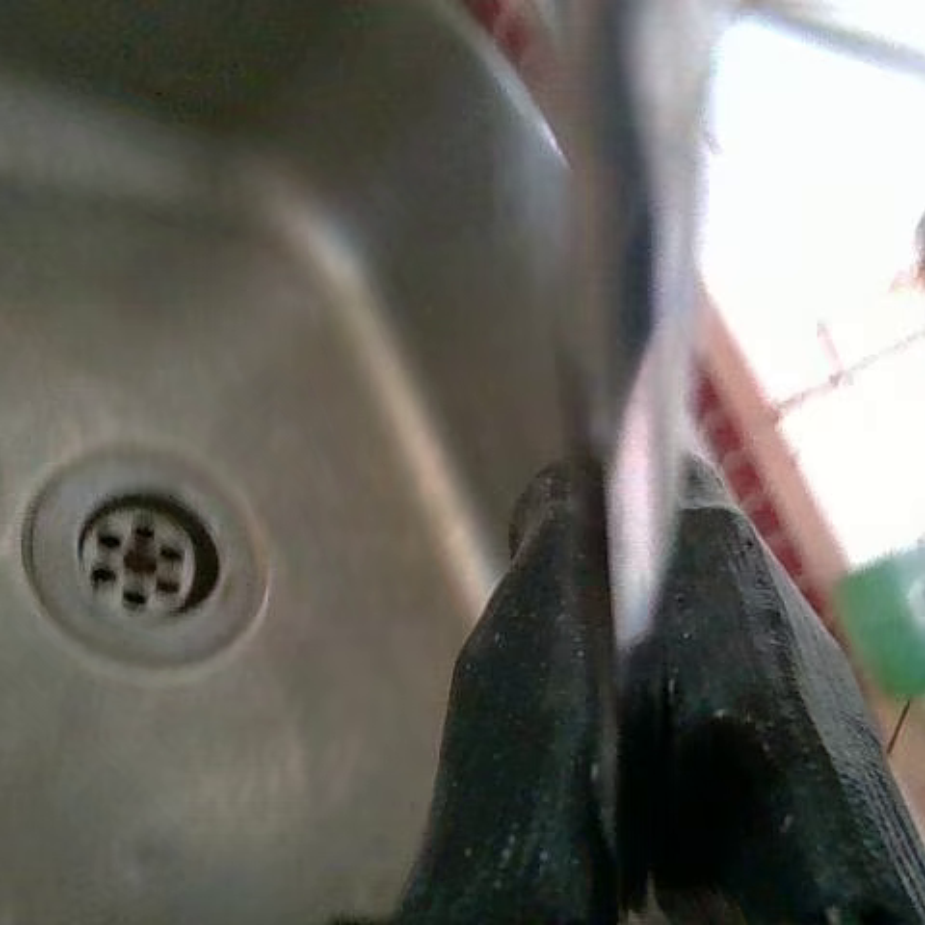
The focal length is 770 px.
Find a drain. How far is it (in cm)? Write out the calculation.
Pixel: (141, 557)
Endpoints: (90, 457), (192, 660)
Size in the image = √((192 − 90)² + (660 − 457)²) = 227 px
Real size ≈ 8.6 cm
Distance from the camera = focal length × real size ÷ size in the image = 770 × 8.6 ÷ 227 = 29.2 cm
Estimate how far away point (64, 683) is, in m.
0.256
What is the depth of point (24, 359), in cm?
28.6
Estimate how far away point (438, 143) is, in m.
0.369
